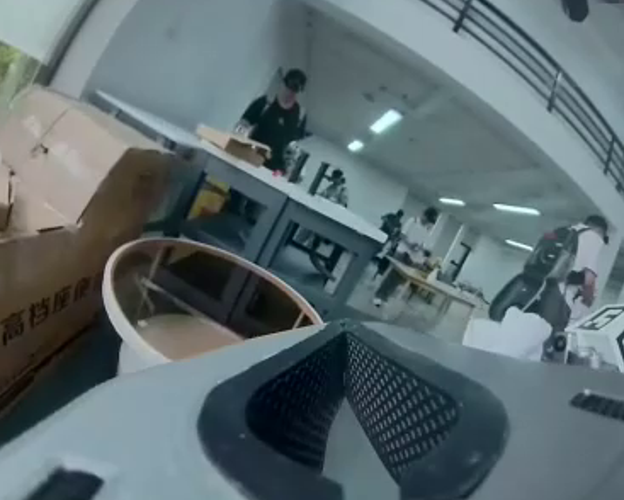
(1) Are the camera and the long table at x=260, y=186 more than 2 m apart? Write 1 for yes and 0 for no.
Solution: 0
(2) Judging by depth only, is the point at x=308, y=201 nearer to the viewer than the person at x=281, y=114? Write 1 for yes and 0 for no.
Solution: 1
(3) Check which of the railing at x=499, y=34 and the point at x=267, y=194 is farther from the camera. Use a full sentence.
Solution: From the camera's viewpoint, the farther of the railing at x=499, y=34 and the point at x=267, y=194 is the railing at x=499, y=34.
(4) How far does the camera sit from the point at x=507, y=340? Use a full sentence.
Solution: In this image, the depth of the point at x=507, y=340 is roughly 0.18 m.
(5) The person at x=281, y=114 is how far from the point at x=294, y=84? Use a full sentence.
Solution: The point at x=294, y=84 and the person at x=281, y=114 sit about 0.27 m from each other.
